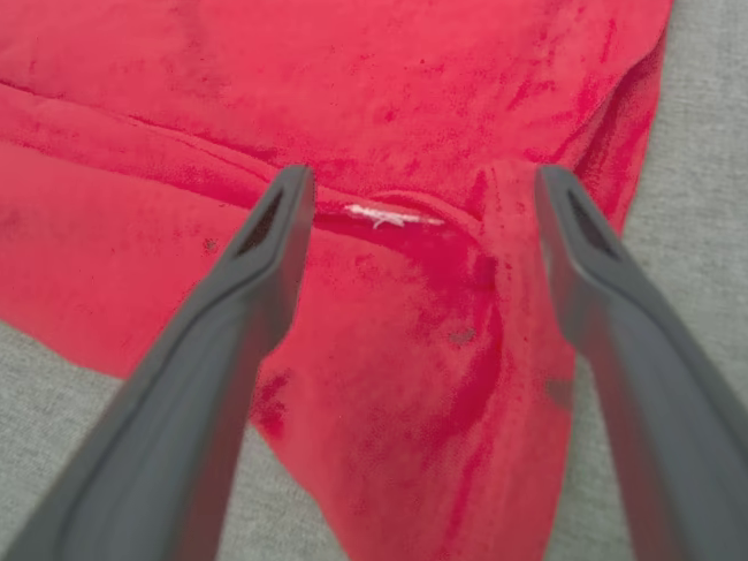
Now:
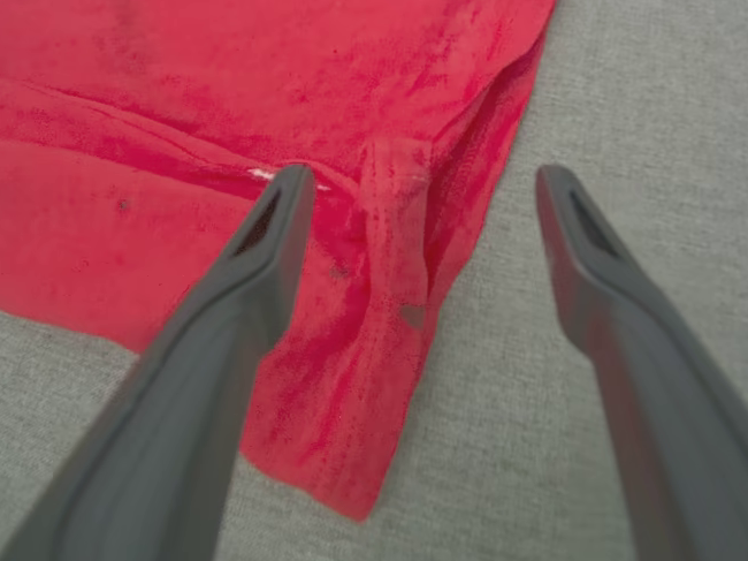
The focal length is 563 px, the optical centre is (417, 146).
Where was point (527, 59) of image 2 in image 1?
[651, 59]
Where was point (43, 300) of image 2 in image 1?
[112, 352]
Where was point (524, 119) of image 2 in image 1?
[651, 129]
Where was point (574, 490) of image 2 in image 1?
out of view
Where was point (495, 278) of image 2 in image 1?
hidden
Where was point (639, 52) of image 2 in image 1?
out of view
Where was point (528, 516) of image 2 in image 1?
out of view
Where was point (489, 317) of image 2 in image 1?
hidden
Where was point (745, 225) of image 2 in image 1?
out of view
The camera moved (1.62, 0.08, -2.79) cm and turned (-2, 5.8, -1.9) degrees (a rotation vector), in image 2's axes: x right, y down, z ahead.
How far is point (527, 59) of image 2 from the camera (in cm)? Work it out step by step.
Same point in image 1: (651, 59)
Lens distortion: small
With the camera's turn undone = (651, 59) rotated by (2, -5.8, 1.9) degrees = (591, 49)
Parallax in x = 591 - 527 = 64 px
Pixels from centre = 591 - 417 = 174 px
Depth = (focal length * move right - pixels from centre * move ahead) / parallax = (563 * 1.62 - 174 * (-2.79)) / 64 = (912.06 - (-485.46)) / 64 = 1397.52 / 64 = 21.8 cm
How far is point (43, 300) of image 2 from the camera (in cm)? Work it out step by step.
Same point in image 1: (112, 352)
Lens distortion: small
With the camera's turn undone = (112, 352) rotated by (2, -5.8, 1.9) degrees = (31, 331)
Parallax in y = 331 - 300 = 31 px
Pixels from centre = 331 - 146 = 185 px
Depth = (focal length * move down - pixels from centre * move ahead) / parallax = (563 * 0.08 - 185 * (-2.79)) / 31 = (45.04 - (-516.15)) / 31 = 561.19 / 31 = 18.1 cm
